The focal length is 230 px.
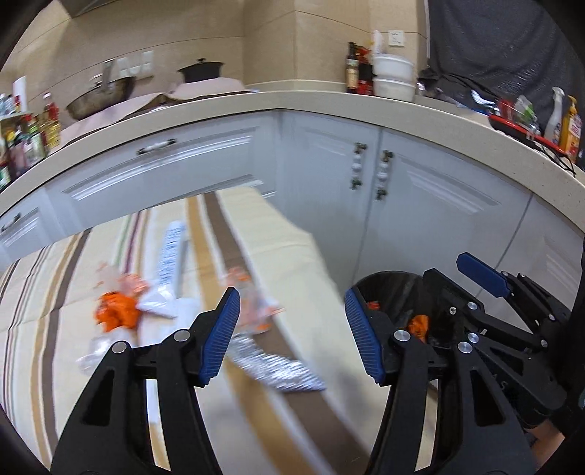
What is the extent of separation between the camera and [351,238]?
0.65 m

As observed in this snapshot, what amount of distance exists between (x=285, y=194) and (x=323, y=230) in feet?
0.76

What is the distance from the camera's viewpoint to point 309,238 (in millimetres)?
312

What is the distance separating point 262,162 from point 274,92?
9.94 inches

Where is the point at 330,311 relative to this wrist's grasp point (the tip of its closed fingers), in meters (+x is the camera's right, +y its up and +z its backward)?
(0.035, -0.037, -0.073)

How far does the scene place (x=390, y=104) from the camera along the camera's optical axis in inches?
13.84

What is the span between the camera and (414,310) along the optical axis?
0.45 meters

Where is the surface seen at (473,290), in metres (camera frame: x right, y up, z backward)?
(0.381, -0.114, -0.354)

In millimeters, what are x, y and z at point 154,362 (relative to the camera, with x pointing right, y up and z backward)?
(-52, -48, -64)

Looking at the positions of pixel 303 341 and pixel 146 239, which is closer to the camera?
pixel 303 341

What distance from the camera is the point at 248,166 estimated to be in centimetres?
73.8

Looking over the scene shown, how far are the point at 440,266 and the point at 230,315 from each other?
1.554 ft

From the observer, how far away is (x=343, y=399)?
0.443ft

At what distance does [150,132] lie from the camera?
47.5 centimetres

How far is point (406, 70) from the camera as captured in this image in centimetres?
61.1

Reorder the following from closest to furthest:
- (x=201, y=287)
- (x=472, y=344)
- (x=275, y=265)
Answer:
(x=472, y=344) < (x=201, y=287) < (x=275, y=265)

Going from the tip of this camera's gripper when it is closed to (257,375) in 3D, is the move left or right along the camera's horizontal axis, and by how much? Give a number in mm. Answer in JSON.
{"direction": "left", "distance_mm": 26}

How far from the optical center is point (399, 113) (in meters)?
0.34

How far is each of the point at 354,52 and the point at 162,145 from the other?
797mm

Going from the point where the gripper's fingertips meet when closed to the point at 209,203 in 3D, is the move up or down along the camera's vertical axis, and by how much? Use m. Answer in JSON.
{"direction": "up", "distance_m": 0.094}

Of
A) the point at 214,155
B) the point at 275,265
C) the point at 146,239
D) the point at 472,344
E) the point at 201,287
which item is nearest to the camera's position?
the point at 472,344

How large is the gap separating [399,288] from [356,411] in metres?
0.40

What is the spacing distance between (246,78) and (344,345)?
128.8 centimetres

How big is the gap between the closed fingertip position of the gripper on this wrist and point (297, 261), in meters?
0.13

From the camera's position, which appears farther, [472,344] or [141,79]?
[141,79]

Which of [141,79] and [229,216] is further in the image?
[141,79]

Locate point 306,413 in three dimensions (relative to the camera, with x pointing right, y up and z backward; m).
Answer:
(0.010, -0.130, -0.128)
